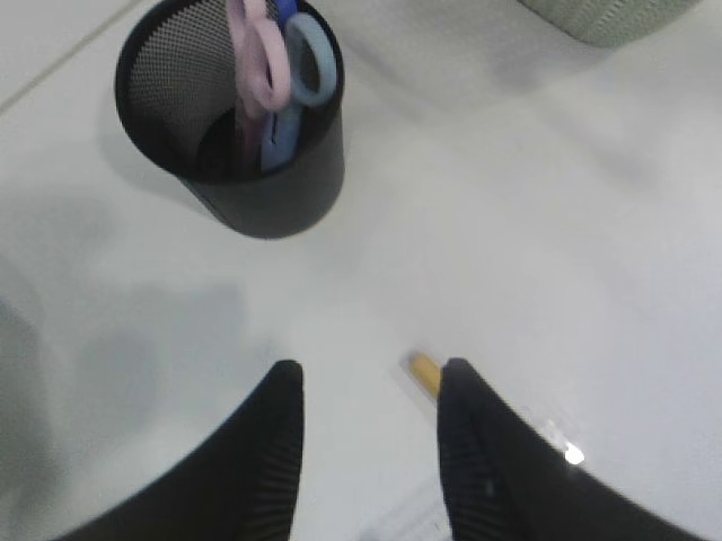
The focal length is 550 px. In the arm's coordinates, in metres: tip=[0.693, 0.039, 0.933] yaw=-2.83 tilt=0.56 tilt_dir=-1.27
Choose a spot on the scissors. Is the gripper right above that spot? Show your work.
Scissors: pixel (272, 79)
Spot straight below the gripper: (365, 376)
Error right in the picture ≈ -0.035 m
Error up in the picture ≈ 0.108 m
Picture right, in the arm's axes = (cos(yaw), sin(yaw)) = (cos(-2.83), sin(-2.83)) = (-0.952, -0.307)
Picture up, in the arm's axes = (-sin(yaw), cos(yaw)) = (0.307, -0.952)
Move = error right * picture right + error up * picture up = -0.035 * (-0.952, -0.307) + 0.108 * (0.307, -0.952) = (0.066, -0.092) m
Target = tip + move = (0.693, 0.039) + (0.066, -0.092) = (0.759, -0.053) m
Length of the move = sqrt(0.066^2 + (-0.092)^2) = 0.113 m
Lined up (within 0.02 m)? 0.113 >= 0.02, so no
